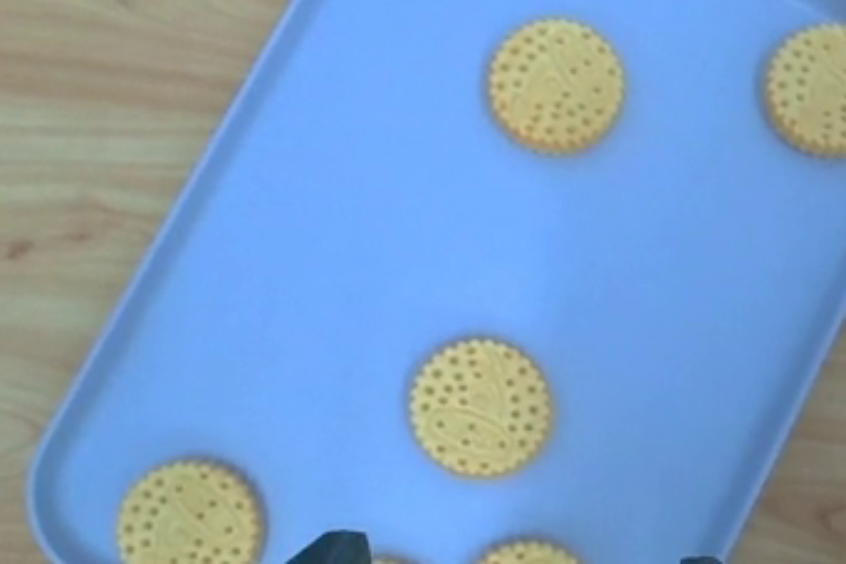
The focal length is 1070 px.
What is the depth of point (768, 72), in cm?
38.2
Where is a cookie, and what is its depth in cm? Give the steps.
Pixel: (552, 65)
Edges: (488, 85), (622, 85)
Span in pixels = 622 - 488 = 134 px
True span ~ 4.7 cm
Depth = focal length * true span / span in pixels = 1070 * 4.7 / 134 = 37.5 cm
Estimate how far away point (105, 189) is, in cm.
37.7
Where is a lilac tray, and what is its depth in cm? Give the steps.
Pixel: (377, 233)
Edges: (204, 159), (780, 447)
Span in pixels = sqrt((780 - 204)**2 + (447 - 159)**2) = 644 px
True span ~ 22.4 cm
Depth = focal length * true span / span in pixels = 1070 * 22.4 / 644 = 37.2 cm
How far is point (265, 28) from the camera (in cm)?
38.6
